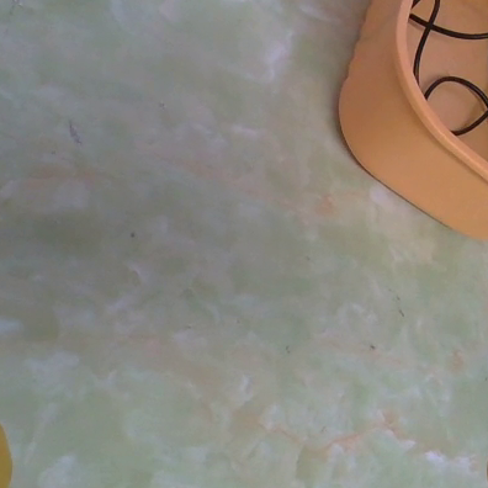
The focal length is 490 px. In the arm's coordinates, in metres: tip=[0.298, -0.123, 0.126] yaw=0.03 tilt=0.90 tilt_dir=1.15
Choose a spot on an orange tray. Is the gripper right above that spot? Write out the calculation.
Orange tray: pixel (399, 138)
Where the gripper would land: (112, 411)
Gap right in the picture ~ 0.118 m
Gap up in the picture ~ 0.130 m
Picture right, in the arm's axes = (cos(yaw), sin(yaw)) = (cos(0.03), sin(0.03)) = (1.000, 0.030)
Picture up, in the arm's axes = (-sin(yaw), cos(yaw)) = (-0.030, 1.000)
Move = gap right * picture right + gap up * picture up = 0.118 * (1.000, 0.030) + 0.130 * (-0.030, 1.000) = (0.114, 0.134) m
New position = tip + move = (0.298, -0.123) + (0.114, 0.134) = (0.412, 0.011) m
Length of the move = sqrt(0.114**2 + 0.134**2) = 0.176 m
Lined up (within 0.02 m)? 0.176 >= 0.02, so no
